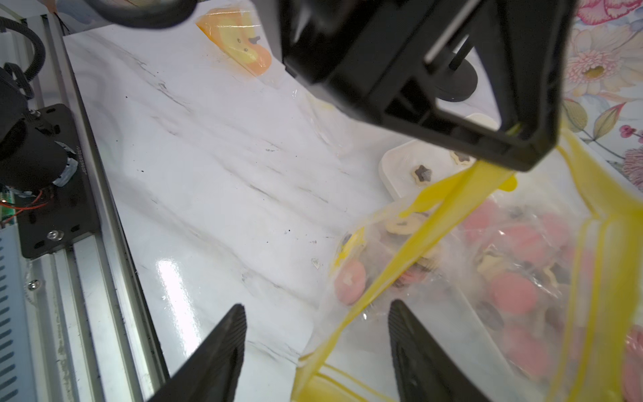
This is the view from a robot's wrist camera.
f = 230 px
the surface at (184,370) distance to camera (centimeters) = 6.4
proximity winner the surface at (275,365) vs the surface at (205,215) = surface at (275,365)
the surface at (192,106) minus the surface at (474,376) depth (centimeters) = 10.1
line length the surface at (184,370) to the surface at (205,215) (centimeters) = 24.5
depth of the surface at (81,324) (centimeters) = 23.1
